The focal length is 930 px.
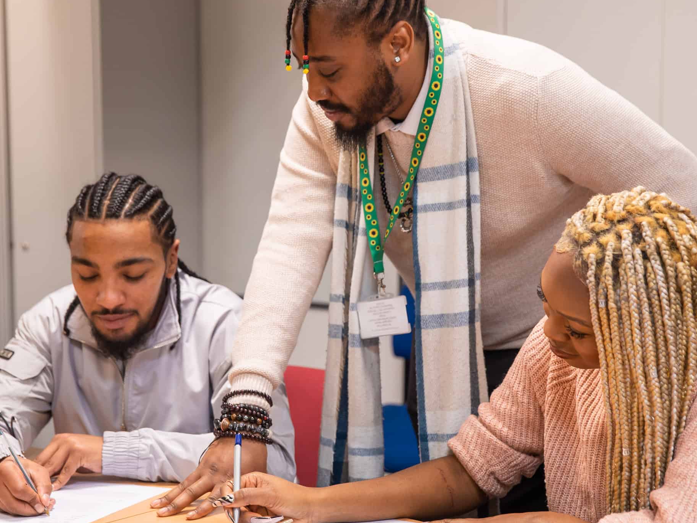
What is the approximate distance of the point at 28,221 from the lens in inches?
162

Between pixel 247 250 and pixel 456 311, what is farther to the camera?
pixel 247 250

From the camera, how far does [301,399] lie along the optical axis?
7.21 ft

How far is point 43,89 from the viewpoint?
158 inches

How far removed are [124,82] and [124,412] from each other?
2.23 m

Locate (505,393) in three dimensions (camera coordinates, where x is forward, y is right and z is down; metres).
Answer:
(1.55, 0.26, 0.22)

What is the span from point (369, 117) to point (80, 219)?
69cm

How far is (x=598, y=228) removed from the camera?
125cm

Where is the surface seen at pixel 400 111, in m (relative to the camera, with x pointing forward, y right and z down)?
(1.72, 0.10, -0.28)

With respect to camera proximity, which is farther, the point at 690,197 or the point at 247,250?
the point at 247,250

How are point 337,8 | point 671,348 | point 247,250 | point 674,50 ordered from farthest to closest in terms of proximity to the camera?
point 247,250, point 674,50, point 337,8, point 671,348

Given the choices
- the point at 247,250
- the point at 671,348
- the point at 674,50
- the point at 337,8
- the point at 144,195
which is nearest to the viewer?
the point at 671,348

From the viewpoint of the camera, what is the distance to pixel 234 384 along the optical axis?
5.41 feet

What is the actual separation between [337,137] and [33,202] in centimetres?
269

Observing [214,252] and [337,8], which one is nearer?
[337,8]

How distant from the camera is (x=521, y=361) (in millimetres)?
1543

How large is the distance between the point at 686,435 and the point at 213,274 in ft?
10.6

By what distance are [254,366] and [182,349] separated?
446 mm

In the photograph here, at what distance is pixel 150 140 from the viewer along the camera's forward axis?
4039 mm

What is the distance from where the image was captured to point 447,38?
1713mm

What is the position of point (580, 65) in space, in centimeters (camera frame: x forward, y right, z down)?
(303, 75, -63)

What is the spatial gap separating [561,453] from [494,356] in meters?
0.44

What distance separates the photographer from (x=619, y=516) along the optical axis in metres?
1.22
